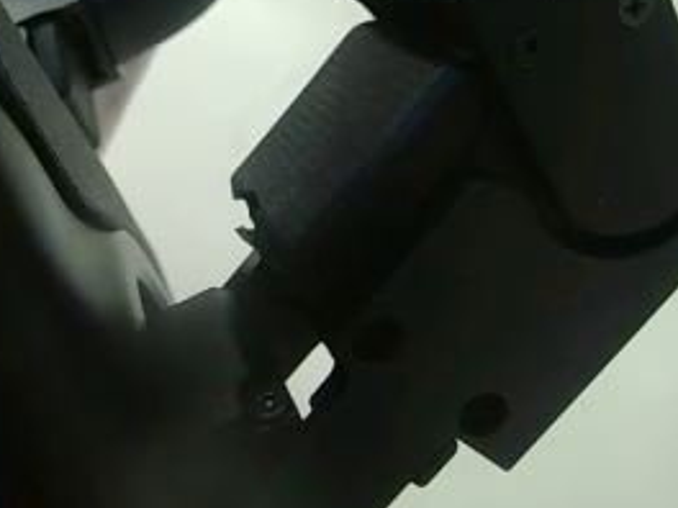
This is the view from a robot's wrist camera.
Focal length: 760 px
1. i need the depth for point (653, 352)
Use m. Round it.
0.19 m
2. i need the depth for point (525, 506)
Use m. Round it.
0.22 m
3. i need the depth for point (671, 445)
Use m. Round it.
0.18 m
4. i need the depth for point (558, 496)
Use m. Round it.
0.21 m
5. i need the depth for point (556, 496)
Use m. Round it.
0.21 m
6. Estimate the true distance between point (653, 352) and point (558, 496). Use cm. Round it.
4 cm
